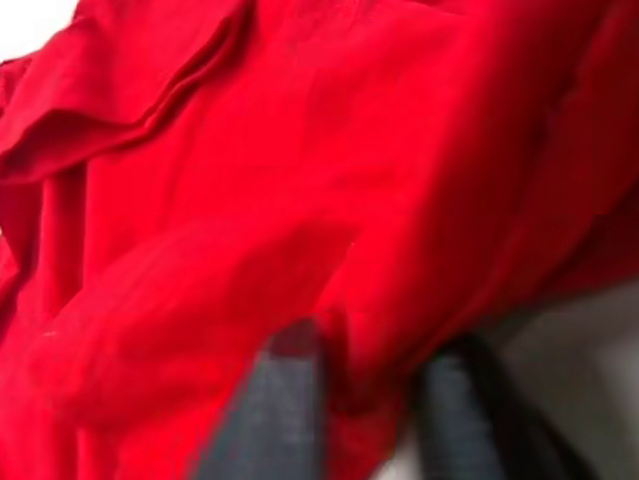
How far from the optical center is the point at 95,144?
179 millimetres

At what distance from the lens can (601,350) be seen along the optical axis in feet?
0.261

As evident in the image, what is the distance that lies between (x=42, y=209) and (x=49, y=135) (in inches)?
1.34

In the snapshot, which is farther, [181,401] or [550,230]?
[181,401]

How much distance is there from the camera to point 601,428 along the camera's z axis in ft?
0.256

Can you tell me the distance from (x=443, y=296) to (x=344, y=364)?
0.64 inches

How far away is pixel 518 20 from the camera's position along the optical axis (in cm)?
6.7

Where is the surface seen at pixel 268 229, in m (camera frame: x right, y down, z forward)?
(-0.009, -0.002, 0.103)

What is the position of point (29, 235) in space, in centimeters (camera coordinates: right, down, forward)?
(-10.5, -0.2, 21.5)

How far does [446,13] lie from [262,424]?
0.075 m

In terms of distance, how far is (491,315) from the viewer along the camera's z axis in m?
0.078

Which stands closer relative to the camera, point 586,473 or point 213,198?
point 586,473

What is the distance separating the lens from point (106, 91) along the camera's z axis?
18.2 centimetres

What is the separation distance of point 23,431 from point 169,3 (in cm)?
13.3

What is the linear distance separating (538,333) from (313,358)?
0.102 ft

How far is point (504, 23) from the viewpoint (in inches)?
2.65

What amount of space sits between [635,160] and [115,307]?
0.289 feet

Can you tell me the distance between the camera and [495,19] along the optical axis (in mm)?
68

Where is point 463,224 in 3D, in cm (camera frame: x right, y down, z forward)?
(1.7, -0.2, 7.2)

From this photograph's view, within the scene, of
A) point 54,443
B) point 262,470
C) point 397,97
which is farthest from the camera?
point 54,443

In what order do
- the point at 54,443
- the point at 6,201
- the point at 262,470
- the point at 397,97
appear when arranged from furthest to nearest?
the point at 6,201 → the point at 54,443 → the point at 397,97 → the point at 262,470

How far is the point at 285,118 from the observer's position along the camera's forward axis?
122 millimetres

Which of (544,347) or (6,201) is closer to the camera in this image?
(544,347)
